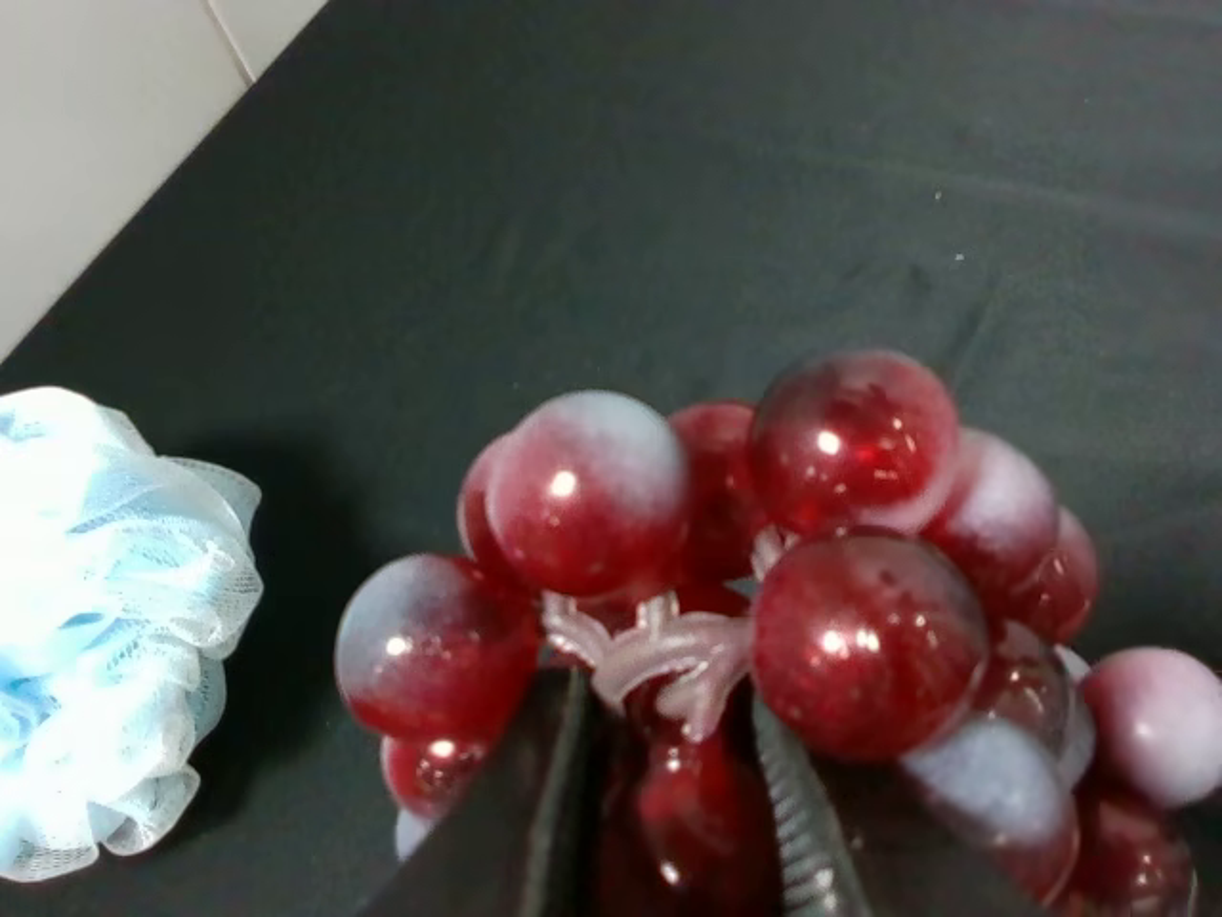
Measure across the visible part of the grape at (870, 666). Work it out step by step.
Real size ≈ 1.8 cm
Edge pixels: (870, 537), (870, 761)
Size in the image = 761 - 537 = 224 px
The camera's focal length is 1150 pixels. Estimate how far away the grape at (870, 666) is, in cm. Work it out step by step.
Depth = focal length · real size / size in the image = 1150 · 1.8 / 224 = 9.2 cm
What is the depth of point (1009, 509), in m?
0.112
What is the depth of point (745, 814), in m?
0.097
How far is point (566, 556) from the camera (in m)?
0.103
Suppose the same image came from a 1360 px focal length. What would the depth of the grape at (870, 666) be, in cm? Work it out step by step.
Depth = focal length · real size / size in the image = 1360 · 1.8 / 224 = 10.9 cm
